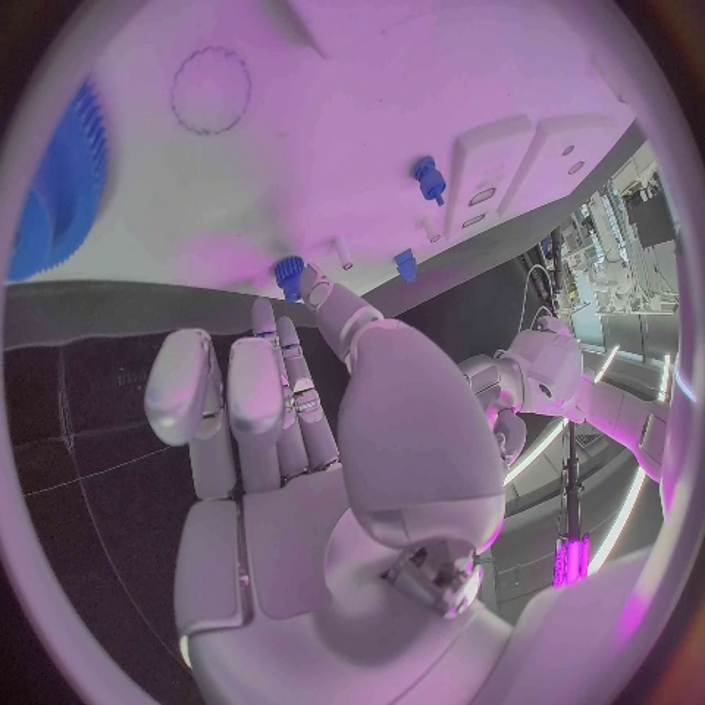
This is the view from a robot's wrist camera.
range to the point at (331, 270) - 17.5cm
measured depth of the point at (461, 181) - 9.5cm
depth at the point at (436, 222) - 15.5cm
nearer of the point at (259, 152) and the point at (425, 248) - the point at (259, 152)
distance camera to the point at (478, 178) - 9.4cm
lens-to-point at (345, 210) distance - 10.8cm
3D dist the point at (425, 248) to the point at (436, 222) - 5.2cm
